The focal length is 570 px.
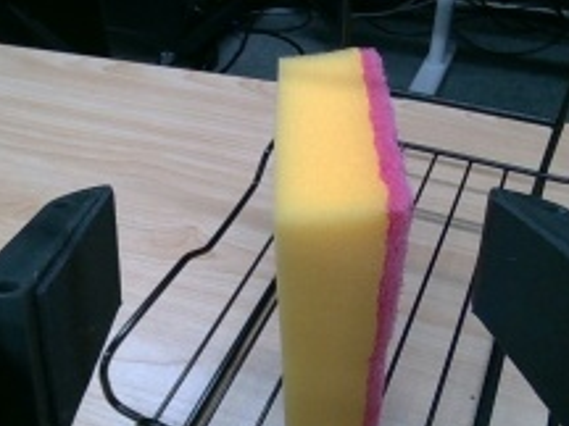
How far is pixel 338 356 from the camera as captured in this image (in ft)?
0.513

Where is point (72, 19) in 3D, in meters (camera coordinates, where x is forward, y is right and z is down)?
(1.549, -0.589, -0.538)

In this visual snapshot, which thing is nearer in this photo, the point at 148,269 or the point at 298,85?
the point at 298,85

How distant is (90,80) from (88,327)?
16.09 inches

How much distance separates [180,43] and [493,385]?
1.492 m

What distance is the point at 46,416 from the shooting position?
0.234 ft

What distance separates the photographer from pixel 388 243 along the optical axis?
0.126 metres

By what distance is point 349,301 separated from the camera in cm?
13.9

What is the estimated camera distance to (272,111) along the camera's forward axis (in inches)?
15.84

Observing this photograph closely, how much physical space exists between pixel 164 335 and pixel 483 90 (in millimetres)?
1499

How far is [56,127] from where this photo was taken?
0.405 metres

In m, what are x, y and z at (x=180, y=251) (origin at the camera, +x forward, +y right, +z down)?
(0.311, -0.057, 0.021)

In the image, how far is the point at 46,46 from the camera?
4.988 ft

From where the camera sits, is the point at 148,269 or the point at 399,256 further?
the point at 148,269

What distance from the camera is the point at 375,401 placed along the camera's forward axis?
0.175 metres

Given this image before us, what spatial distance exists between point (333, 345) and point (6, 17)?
1571 mm
